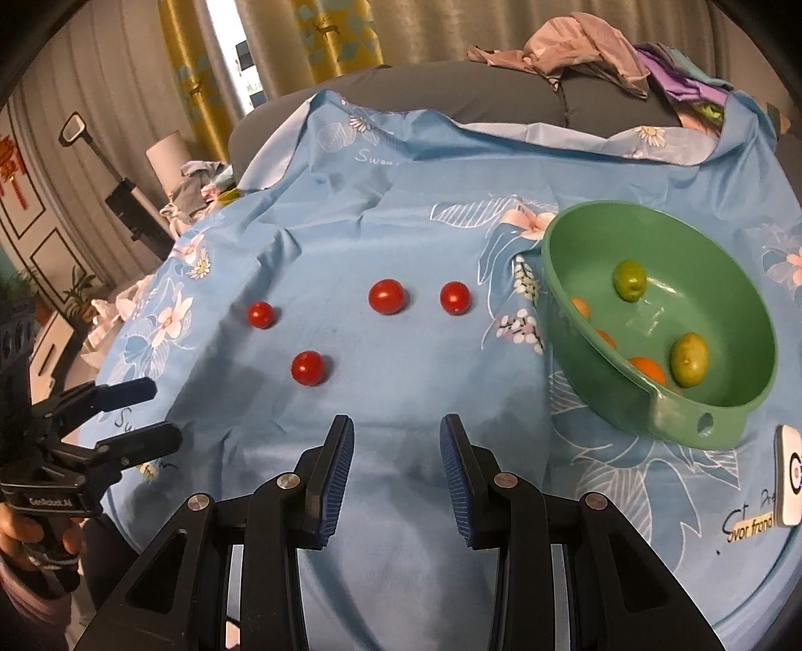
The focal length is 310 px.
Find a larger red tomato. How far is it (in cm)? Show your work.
Pixel: (385, 297)
Opposite edges: (368, 296), (405, 296)
Apparent size = 405 - 368 = 37 px
Real size: about 3.2 cm
Distance from the camera = focal length * real size / apparent size = 310 * 3.2 / 37 = 26.8 cm
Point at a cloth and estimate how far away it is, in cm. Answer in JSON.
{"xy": [366, 195], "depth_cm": 39.0}
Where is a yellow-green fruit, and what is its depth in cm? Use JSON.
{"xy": [627, 276], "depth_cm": 21.6}
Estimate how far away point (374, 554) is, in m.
0.150
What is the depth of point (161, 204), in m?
1.033
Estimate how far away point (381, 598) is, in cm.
13.3
